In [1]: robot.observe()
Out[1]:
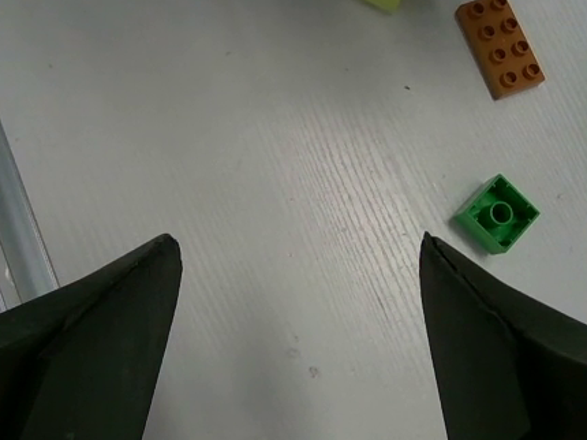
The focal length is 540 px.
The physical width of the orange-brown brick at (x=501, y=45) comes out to 3.5 cm.
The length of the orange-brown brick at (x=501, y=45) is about 6.3 cm.
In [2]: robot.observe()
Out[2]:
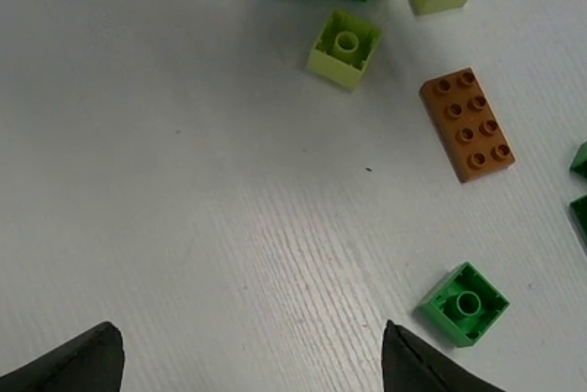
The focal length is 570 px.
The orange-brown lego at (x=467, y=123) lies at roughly 33.1 cm from the camera.
